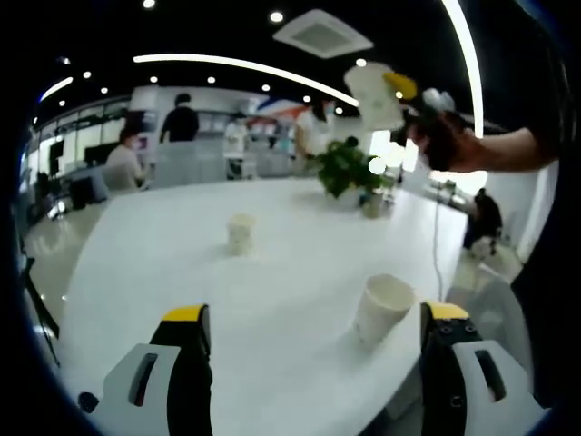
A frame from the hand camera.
I'd like the distance from the camera to the point at x=282, y=199. Use inches. Just the number.
35.2
what's the gap in depth from the point at x=280, y=374 to the point at x=258, y=308
Use inches. Just the number.
4.1
From this vantage point, how far off is the point at x=161, y=273? Use inches. Just the number.
12.0
Which is nearer to us in this shot, the point at x=269, y=159 or the point at x=300, y=312?
point at x=300, y=312
what is distance of the point at x=347, y=299 to the camera
Use inches. Just the number.
13.7
Any idea how far the point at x=269, y=159 is from the point at x=282, y=199? Use inches. Just the number.
84.8
